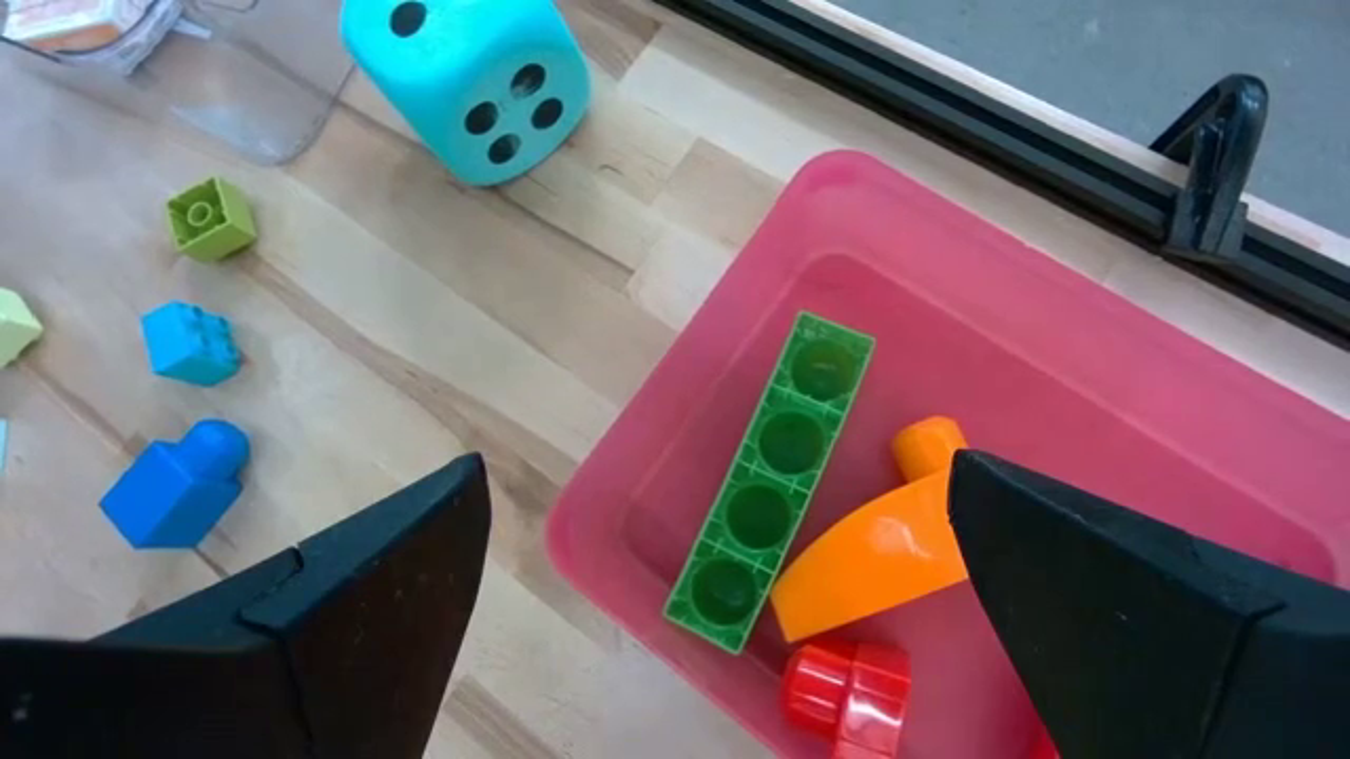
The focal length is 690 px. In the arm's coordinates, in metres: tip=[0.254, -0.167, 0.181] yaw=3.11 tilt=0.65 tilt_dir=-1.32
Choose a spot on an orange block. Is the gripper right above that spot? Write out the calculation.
Orange block: at (876, 559)
Going straight down, the gripper lands at: (784, 530)
Gap right in the picture ~ 0.031 m
Gap up in the picture ~ -0.011 m
Picture right, in the arm's axes = (cos(yaw), sin(yaw)) = (cos(3.11), sin(3.11)) = (-1.000, 0.032)
Picture up, in the arm's axes = (-sin(yaw), cos(yaw)) = (-0.032, -1.000)
Move = gap right * picture right + gap up * picture up = 0.031 * (-1.000, 0.032) + (-0.011) * (-0.032, -1.000) = (-0.031, 0.012) m
New position = tip + move = (0.254, -0.167) + (-0.031, 0.012) = (0.223, -0.155) m
Length of the move = sqrt((-0.031)**2 + 0.012**2) = 0.033 m
Lined up (within 0.02 m)? 0.033 >= 0.02, so no
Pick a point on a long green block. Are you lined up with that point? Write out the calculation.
Long green block: at (770, 475)
Going straight down, the gripper lands at: (784, 530)
Gap right in the picture ~ -0.005 m
Gap up in the picture ~ 0.020 m
Picture right, in the arm's axes = (cos(yaw), sin(yaw)) = (cos(3.11), sin(3.11)) = (-1.000, 0.032)
Picture up, in the arm's axes = (-sin(yaw), cos(yaw)) = (-0.032, -1.000)
Move = gap right * picture right + gap up * picture up = -0.005 * (-1.000, 0.032) + 0.020 * (-0.032, -1.000) = (0.004, -0.020) m
New position = tip + move = (0.254, -0.167) + (0.004, -0.020) = (0.258, -0.187) m
Length of the move = sqrt(0.004**2 + (-0.020)**2) = 0.02040 m
Lined up (within 0.02 m)? 0.02040 >= 0.02, so no
